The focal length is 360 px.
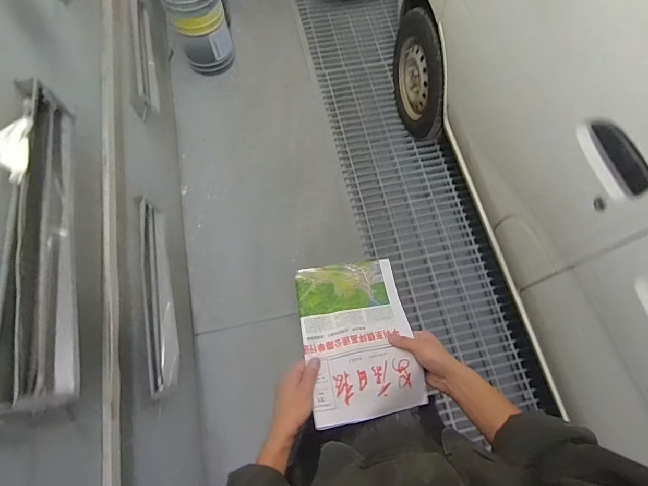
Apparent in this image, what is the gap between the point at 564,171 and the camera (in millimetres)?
833

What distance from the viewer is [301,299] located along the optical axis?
654 millimetres

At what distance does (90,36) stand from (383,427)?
1.311m

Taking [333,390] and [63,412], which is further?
[63,412]

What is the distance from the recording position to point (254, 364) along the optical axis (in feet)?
4.953

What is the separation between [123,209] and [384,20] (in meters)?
1.764

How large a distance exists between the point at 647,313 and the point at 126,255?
4.053ft

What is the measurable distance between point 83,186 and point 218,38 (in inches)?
50.09

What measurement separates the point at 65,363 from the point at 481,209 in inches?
49.25

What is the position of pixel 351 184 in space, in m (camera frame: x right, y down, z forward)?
(0.134, -0.279, 1.727)

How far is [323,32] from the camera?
2006mm

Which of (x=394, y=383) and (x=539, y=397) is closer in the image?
(x=394, y=383)

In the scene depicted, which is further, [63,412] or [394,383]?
[63,412]

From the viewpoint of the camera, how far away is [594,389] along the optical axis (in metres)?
0.874

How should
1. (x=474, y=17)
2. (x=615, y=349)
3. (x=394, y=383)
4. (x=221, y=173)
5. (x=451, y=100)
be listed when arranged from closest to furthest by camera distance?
(x=394, y=383) < (x=615, y=349) < (x=474, y=17) < (x=451, y=100) < (x=221, y=173)

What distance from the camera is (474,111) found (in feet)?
3.822

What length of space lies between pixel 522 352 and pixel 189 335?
137.0 cm

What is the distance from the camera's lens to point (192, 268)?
1577mm

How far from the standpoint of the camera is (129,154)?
1297 millimetres

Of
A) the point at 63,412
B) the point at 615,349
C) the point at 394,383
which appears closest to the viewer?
the point at 394,383

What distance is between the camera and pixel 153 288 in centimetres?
112.2

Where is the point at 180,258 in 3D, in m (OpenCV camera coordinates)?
(-0.620, 0.067, 1.558)

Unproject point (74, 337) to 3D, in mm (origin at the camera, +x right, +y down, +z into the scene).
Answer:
(-471, 178, 679)
